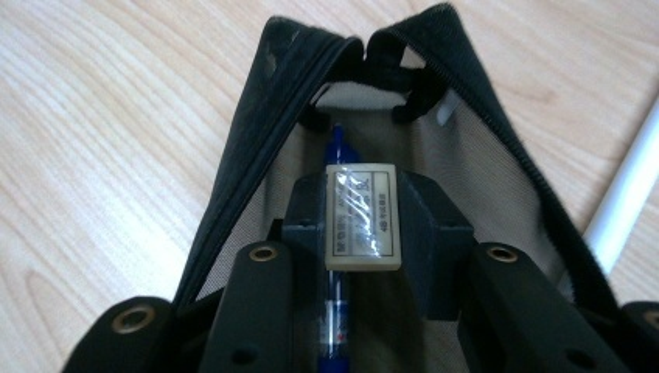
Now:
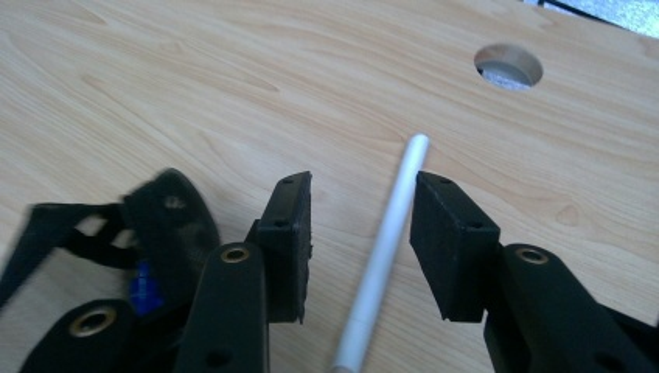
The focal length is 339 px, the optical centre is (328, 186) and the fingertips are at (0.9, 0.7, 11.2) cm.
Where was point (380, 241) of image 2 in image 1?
[626, 172]
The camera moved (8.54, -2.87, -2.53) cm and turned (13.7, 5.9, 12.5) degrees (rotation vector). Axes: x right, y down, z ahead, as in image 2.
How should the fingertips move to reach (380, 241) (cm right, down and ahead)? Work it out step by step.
Same point in image 1: (626, 172)
Lens distortion: small
Corrected for the turn = (626, 172) rotated by (-13.7, -5.9, -12.5) degrees = (568, 195)
Parallax in x = 568 - 380 = 188 px
Pixels from centre = 568 - 328 = 240 px
Depth = (focal length * move right - pixels from centre * move ahead) / parallax = (339 * 8.54 - 240 * (-2.53)) / 188 = (2895.06 - (-607.2)) / 188 = 3502.26 / 188 = 18.6 cm
Right of the camera = (x - centre x) * depth / focal length = (380 - 328) * 18.6 / 339 = 2.9 cm
Down from the camera = (y - centre y) * depth / focal length = (241 - 186) * 18.6 / 339 = 3.0 cm
From the fingertips = (right, down, depth) - fingertips = (2.9, 3.0, 18.6) - (0.9, 0.7, 11.2) = (2.0, 2.3, 7.4) cm
Between the fingers? no
